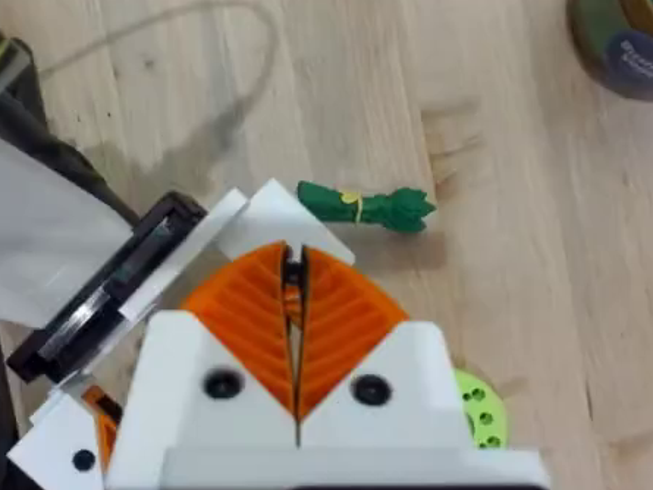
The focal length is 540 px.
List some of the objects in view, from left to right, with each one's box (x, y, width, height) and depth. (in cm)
- green cloth bundle: [296, 180, 140, 53], 40.2 cm
- lime green plastic disc: [455, 370, 53, 79], 41.3 cm

